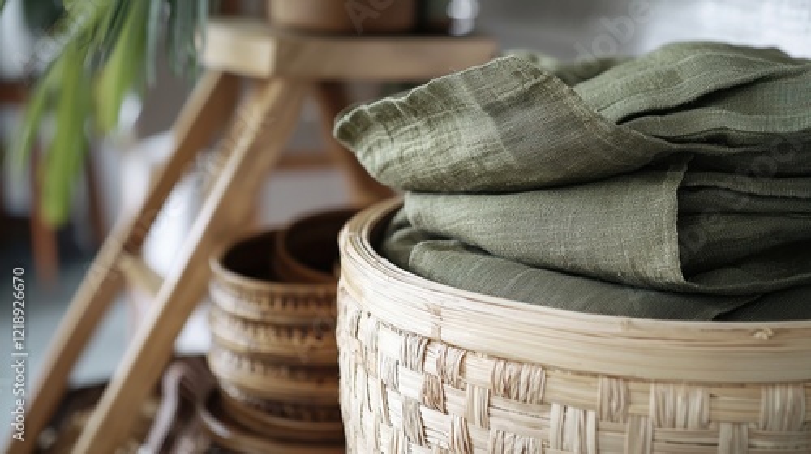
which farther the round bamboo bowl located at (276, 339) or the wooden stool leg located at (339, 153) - The wooden stool leg
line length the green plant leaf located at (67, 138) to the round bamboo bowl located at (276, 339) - 0.56 m
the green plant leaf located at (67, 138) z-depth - 2.07 m
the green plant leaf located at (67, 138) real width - 0.05 m
